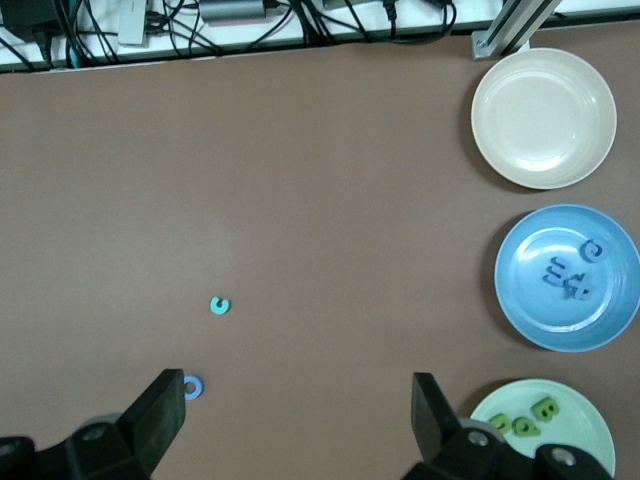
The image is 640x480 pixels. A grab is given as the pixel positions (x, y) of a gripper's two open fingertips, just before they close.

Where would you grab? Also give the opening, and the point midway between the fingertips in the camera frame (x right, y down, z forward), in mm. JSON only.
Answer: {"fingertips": [[565, 159], [585, 184]], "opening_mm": 45, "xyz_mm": [357, -103, 544]}

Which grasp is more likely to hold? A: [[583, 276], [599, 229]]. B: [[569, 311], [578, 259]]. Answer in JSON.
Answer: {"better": "B", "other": "finger_hits_object"}

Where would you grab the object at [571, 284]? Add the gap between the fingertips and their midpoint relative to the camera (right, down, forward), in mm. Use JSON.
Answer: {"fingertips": [[558, 306], [587, 259]], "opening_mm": 79, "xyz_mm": [348, 54, 535]}

